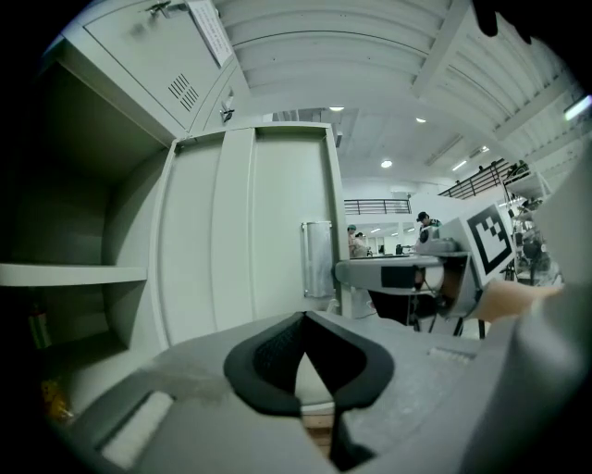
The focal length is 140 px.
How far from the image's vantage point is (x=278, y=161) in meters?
0.179

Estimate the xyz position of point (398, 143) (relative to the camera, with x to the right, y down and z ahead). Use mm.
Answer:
(3669, -3641, 3960)

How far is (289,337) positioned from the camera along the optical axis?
0.276 ft

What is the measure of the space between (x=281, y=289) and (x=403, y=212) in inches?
301.01

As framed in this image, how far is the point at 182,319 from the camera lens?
5.82 inches

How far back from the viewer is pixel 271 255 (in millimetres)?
169

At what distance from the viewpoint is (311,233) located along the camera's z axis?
17.0 cm

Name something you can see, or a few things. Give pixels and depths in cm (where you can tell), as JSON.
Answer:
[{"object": "shelf", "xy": [74, 274]}, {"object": "door", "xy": [250, 222], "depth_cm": 16.7}]

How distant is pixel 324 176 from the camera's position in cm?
18.2

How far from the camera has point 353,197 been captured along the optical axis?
20.563ft

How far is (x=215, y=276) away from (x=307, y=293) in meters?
0.115

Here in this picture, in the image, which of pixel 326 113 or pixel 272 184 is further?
pixel 326 113

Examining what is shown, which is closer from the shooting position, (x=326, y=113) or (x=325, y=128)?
(x=325, y=128)

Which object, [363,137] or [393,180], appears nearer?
[363,137]

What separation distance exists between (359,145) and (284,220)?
6019 millimetres

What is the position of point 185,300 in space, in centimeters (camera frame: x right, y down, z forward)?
(-15.7, 8.3, 15.2)

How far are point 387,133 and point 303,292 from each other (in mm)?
5960

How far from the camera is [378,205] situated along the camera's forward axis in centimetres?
606.5
